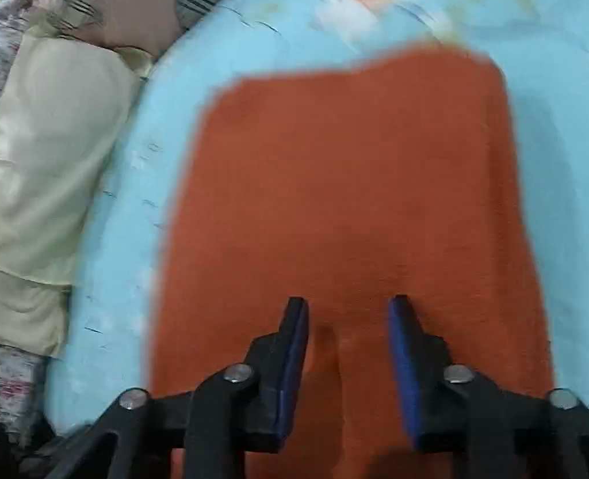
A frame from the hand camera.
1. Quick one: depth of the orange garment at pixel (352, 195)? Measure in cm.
12.7 cm
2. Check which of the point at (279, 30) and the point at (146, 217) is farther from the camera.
the point at (146, 217)
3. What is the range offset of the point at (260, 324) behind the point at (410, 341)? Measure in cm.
5.4 cm
